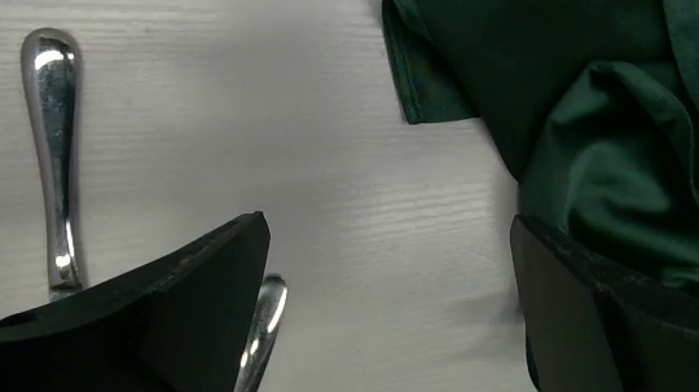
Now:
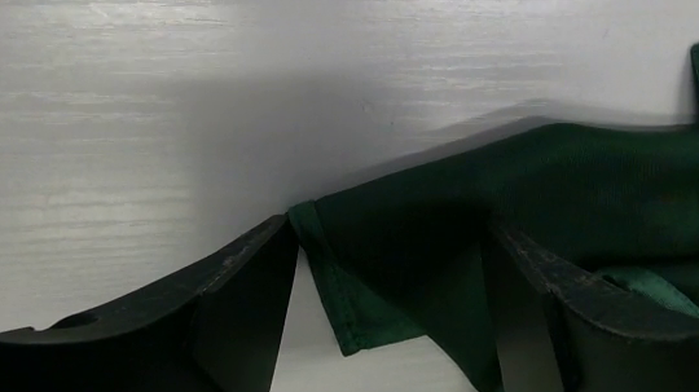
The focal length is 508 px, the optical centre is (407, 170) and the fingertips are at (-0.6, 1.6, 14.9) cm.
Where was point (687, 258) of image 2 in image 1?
[652, 58]
